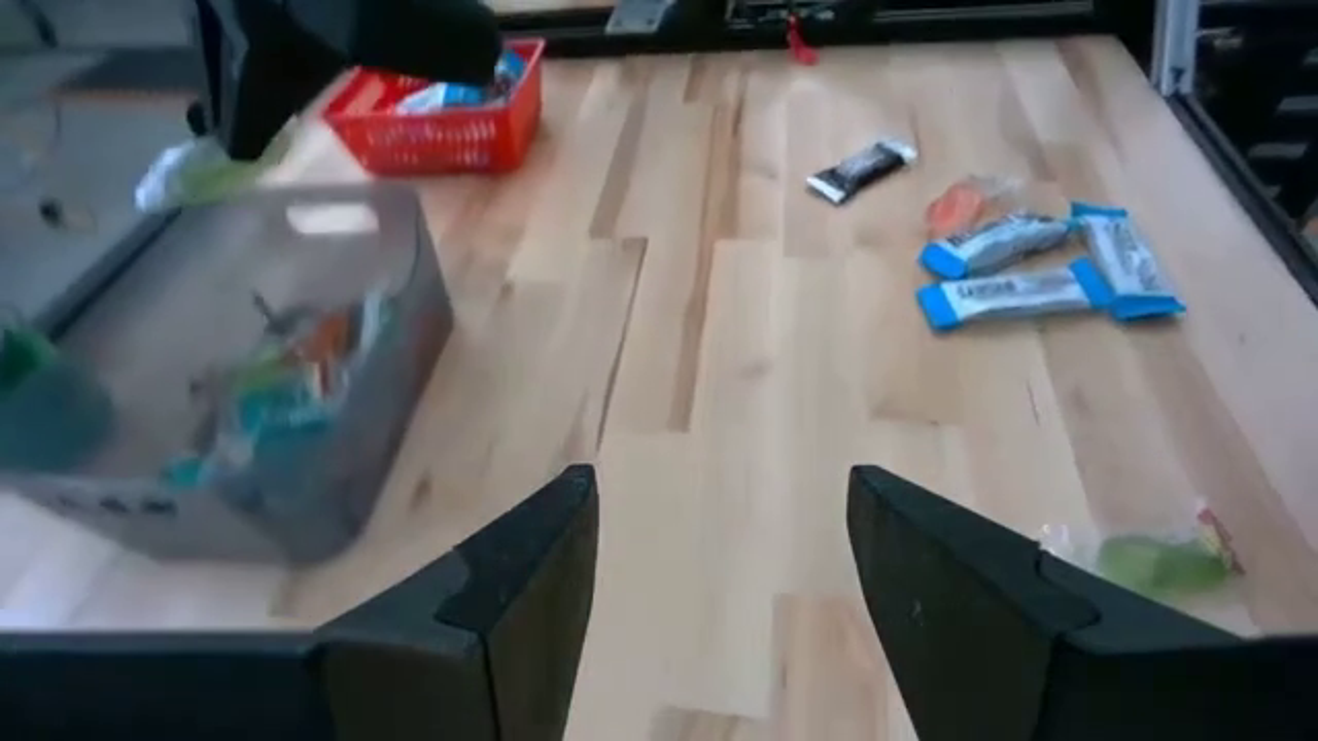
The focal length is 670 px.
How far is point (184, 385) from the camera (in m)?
0.38
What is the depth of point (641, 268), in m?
0.42
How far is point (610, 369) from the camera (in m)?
0.37
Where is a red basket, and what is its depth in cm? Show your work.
Position in the image: (460, 140)
Endpoints: (340, 137), (541, 100)
Size in pixels = √((541 - 340)² + (137 - 100)²) = 204 px
Physical size ≈ 15.3 cm
Distance from the camera = focal length × physical size / size in pixels = 670 × 15.3 / 204 = 50.2 cm
